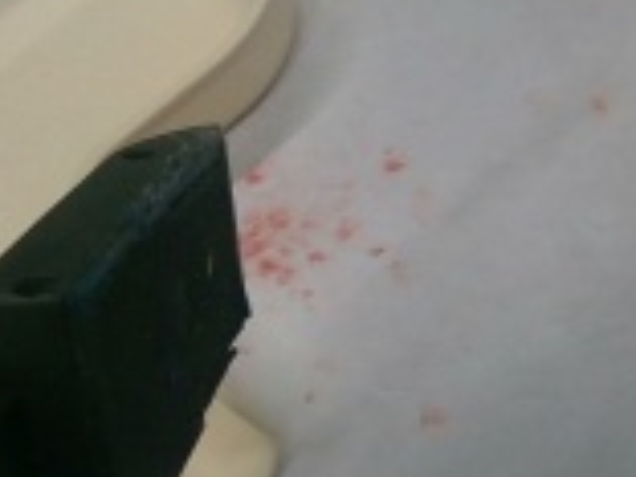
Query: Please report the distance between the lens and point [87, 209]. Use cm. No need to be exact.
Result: Around 10 cm
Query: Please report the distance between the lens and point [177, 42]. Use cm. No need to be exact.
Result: Around 24 cm
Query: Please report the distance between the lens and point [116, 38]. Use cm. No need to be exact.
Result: Around 25 cm
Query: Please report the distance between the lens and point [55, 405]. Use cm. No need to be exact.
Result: Around 8 cm
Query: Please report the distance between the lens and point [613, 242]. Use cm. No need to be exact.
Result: Around 16 cm
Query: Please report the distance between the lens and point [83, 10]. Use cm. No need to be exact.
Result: Around 26 cm
